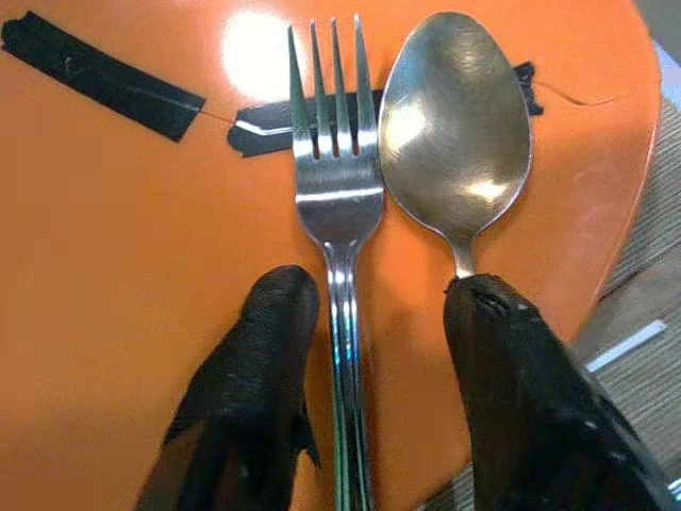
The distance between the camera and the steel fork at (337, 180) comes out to 12.2 cm.
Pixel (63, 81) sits 13.1 cm from the camera.
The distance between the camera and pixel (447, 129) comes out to 11.6 cm.
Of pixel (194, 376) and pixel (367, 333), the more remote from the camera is pixel (367, 333).
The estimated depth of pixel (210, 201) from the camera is 12.7 cm.
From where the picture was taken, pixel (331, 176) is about 12.2 cm away.
